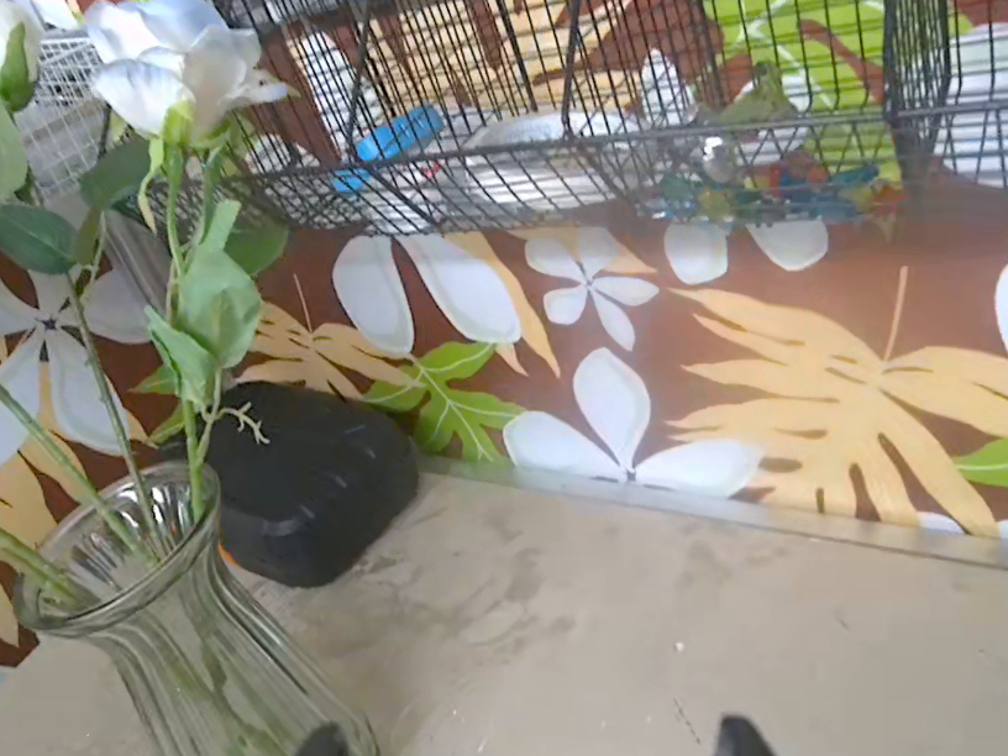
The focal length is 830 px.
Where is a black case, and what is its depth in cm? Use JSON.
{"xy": [318, 483], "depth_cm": 64.1}
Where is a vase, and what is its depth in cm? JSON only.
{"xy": [226, 683], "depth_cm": 40.8}
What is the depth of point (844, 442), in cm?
54.6
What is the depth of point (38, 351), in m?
0.760
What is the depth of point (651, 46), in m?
0.463
